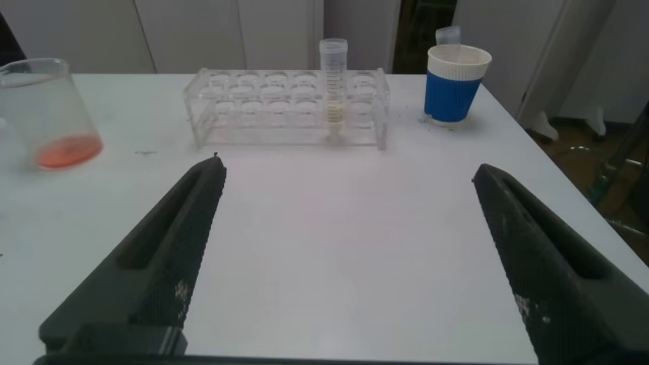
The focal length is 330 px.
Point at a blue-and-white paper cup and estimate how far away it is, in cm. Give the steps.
Location: (444, 85)
Edge pixels: (455, 124), (460, 45)
Size in pixels = sqrt((460 - 455)^2 + (124 - 45)^2) = 79 px
Physical size: about 10.4 cm
Depth = focal length * physical size / size in pixels = 330 * 10.4 / 79 = 43.4 cm
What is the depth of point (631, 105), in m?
1.694
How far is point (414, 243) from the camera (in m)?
0.298
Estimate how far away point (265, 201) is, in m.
0.342
